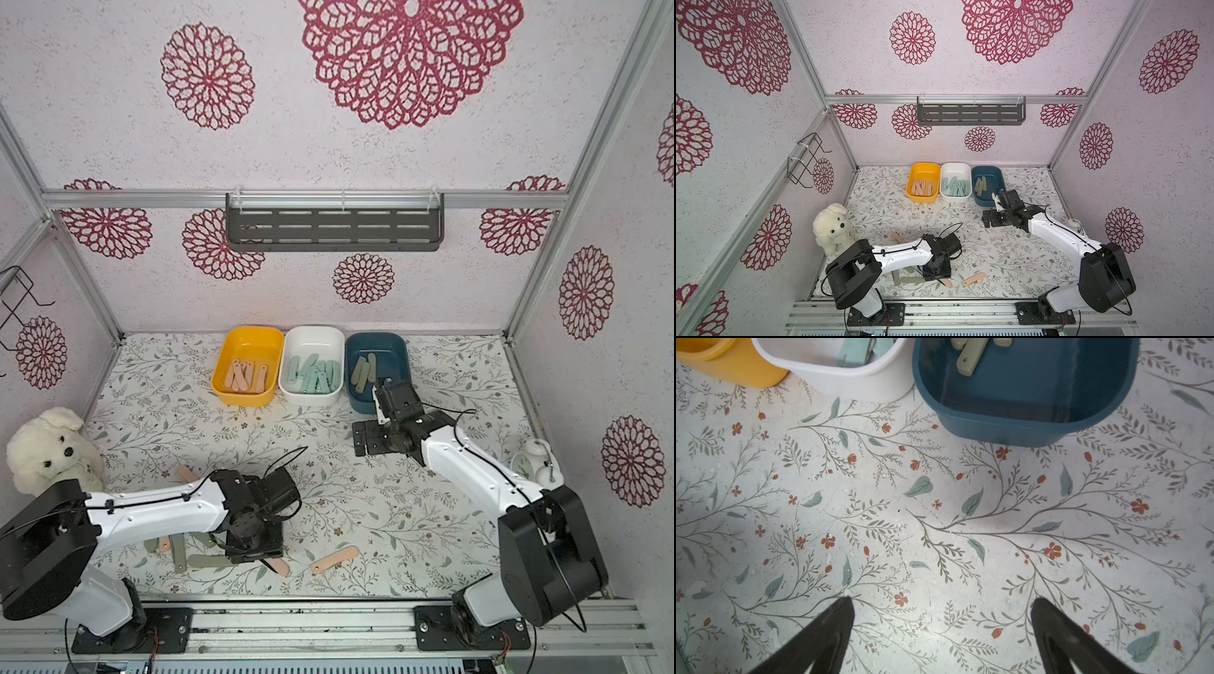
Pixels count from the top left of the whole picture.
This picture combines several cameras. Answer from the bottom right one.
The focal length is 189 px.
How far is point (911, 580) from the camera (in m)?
0.205
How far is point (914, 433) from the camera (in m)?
0.221
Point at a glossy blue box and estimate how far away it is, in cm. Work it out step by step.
Location: (1011, 425)
Edge pixels: (919, 392), (1128, 392)
Apparent size = 1128 - 919 = 209 px
True size ≈ 15.0 cm
Distance = focal length * true size / apparent size = 189 * 15.0 / 209 = 13.6 cm
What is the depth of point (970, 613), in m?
0.194
